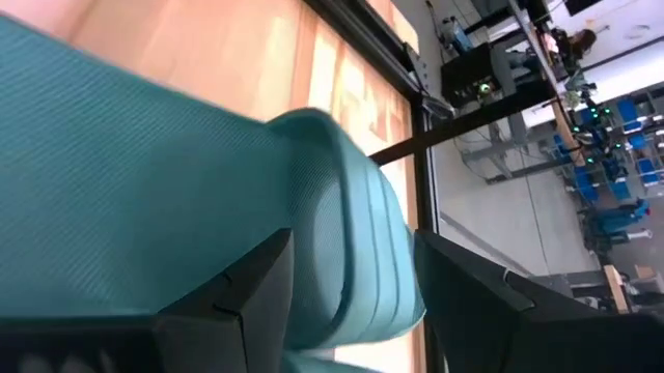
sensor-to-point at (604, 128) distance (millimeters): 3011
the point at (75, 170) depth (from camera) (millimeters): 100
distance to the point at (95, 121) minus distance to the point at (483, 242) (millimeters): -2797
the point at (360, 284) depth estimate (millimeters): 129
